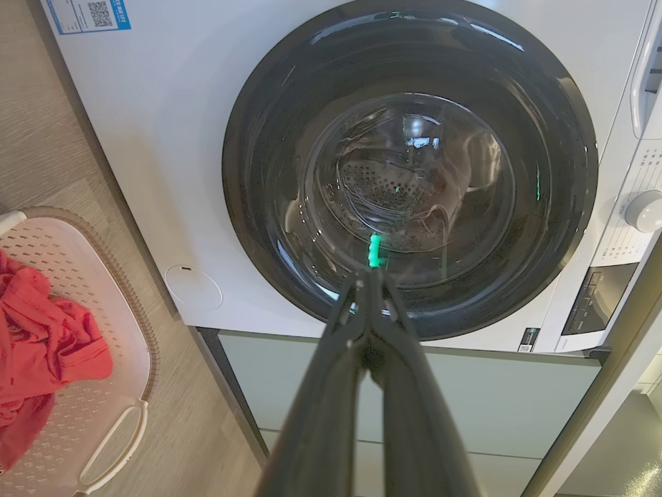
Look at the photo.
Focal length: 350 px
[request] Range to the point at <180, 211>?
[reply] Depth: 0.590 m.
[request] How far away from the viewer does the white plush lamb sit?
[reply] There isn't a white plush lamb in this view.
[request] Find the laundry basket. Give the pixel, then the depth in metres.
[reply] <125, 330>, 0.495 m
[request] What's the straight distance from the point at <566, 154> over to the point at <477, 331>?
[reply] Best guess: 0.344 m.
